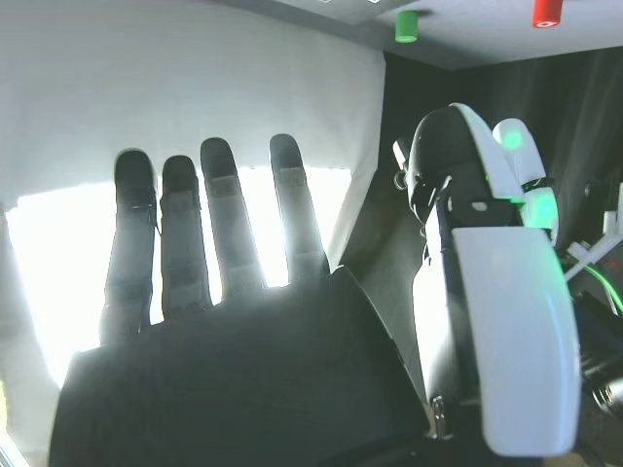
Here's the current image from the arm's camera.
Input: which of the spot at pixel (47, 336) and the spot at pixel (554, 17) does the camera see from farther away
Tell me briefly.
Output: The spot at pixel (47, 336) is the farther one.
Input: Is the camera more than 2 m away from the spot at pixel (384, 259)?
Output: no
Input: I want to know how far the spot at pixel (555, 158) is from the camera. Tell me briefly.
Output: Close to 0.661 m.
Input: Estimate the distance that separates the spot at pixel (78, 74) and the spot at pixel (384, 259). Tell me briefly.
Output: Looks like 0.780 m.
Input: closer one? the spot at pixel (445, 82) / the spot at pixel (78, 74)
Tell me briefly.
Output: The spot at pixel (78, 74), it seems.
Input: Can you tell how far the spot at pixel (193, 74) is from the camera? Tell me briefly.
Output: That's 0.421 m.
